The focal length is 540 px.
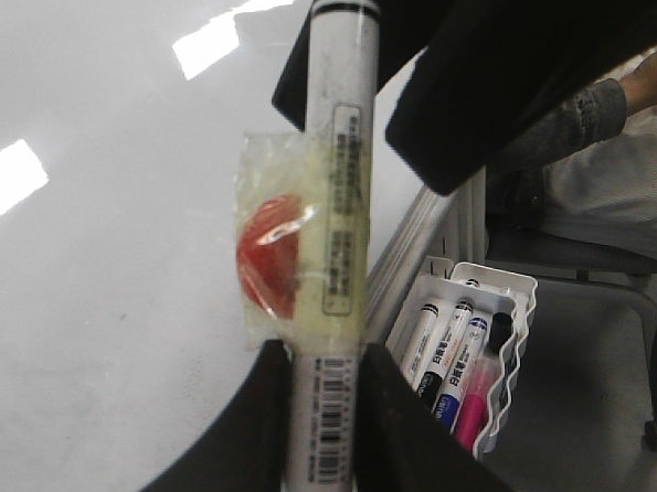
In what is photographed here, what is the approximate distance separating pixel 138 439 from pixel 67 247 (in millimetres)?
71

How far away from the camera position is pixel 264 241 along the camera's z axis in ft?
0.36

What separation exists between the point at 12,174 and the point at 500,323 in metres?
0.36

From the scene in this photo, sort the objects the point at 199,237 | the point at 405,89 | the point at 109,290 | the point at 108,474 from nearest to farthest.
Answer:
the point at 405,89 < the point at 108,474 < the point at 109,290 < the point at 199,237

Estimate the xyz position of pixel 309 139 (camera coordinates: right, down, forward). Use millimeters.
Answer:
(-4, -21, 107)

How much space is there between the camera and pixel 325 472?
10.2cm

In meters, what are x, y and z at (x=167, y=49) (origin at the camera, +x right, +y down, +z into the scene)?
(-0.079, -0.096, 0.264)

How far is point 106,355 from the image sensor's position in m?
0.18

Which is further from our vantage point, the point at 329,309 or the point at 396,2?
the point at 396,2

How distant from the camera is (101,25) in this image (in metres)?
0.25

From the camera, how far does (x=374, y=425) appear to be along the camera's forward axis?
0.09 meters

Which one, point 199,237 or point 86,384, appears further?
point 199,237

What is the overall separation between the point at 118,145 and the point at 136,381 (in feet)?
0.32

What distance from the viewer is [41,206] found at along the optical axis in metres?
0.20

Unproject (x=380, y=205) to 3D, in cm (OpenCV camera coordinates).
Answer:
(2.8, -2.2, 29.3)

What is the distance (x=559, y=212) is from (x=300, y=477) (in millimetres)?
832

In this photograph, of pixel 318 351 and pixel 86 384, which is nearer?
pixel 318 351

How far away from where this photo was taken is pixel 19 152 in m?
0.20

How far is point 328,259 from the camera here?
10.3 cm

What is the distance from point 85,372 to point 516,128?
14.9 cm

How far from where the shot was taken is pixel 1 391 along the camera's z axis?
0.17m

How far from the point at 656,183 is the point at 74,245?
31.05 inches

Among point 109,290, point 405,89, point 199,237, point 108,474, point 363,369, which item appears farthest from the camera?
point 199,237
